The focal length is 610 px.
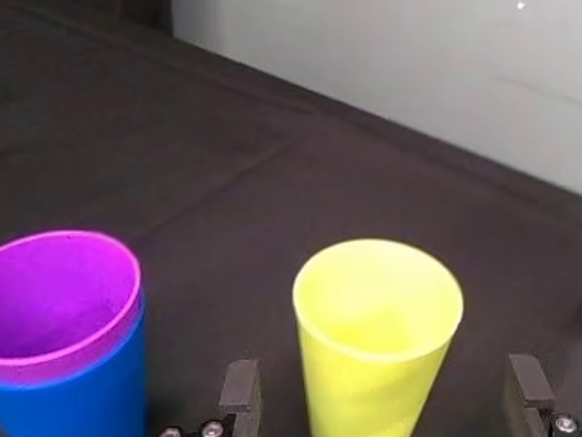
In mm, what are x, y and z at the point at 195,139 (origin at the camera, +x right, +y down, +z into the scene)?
(-74, -62, 481)

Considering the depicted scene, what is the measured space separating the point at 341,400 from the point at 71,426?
9.4 centimetres

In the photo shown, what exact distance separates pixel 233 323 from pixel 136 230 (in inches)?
4.06

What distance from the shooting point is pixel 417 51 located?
75.8 centimetres

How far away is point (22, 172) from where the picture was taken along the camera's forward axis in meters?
0.442

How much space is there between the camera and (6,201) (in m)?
0.415

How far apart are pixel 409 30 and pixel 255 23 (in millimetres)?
281

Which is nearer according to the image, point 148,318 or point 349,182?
point 148,318

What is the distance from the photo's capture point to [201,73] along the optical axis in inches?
22.78

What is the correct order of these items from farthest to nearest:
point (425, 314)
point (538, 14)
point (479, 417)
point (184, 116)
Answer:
point (538, 14), point (184, 116), point (479, 417), point (425, 314)

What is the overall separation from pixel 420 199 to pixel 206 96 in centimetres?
22.5

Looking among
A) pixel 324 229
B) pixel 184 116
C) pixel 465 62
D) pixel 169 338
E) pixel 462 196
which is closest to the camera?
pixel 169 338

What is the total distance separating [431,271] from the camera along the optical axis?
0.799 feet

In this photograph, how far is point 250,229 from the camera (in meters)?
0.392

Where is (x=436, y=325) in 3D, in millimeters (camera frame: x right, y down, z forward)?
(58, 43, 242)

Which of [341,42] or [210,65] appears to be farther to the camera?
[341,42]

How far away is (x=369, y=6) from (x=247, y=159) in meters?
0.416

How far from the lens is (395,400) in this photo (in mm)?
222

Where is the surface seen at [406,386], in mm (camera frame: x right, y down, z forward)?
(41, 60, 217)

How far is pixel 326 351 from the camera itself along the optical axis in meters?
0.212

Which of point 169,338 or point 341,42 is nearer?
point 169,338

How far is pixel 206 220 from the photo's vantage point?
0.401 m

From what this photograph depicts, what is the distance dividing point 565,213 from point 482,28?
0.353m
